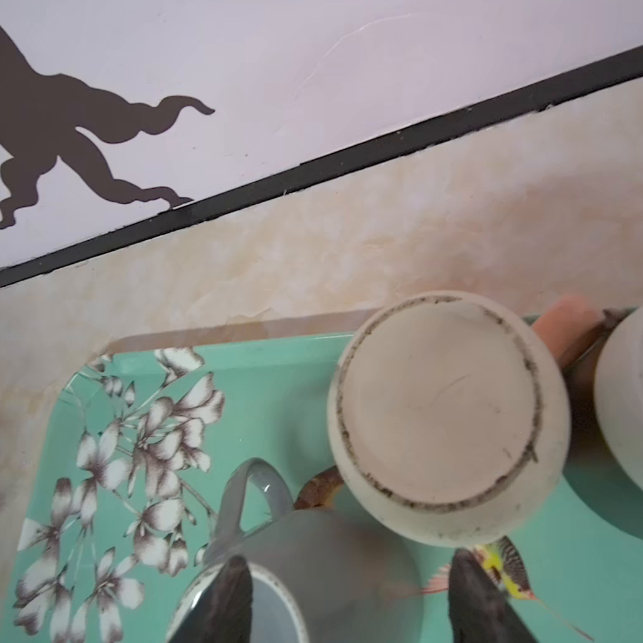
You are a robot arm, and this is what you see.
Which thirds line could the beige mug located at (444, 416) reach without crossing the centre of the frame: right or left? Right.
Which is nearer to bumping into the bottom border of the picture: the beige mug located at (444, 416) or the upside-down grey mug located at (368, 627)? The upside-down grey mug.
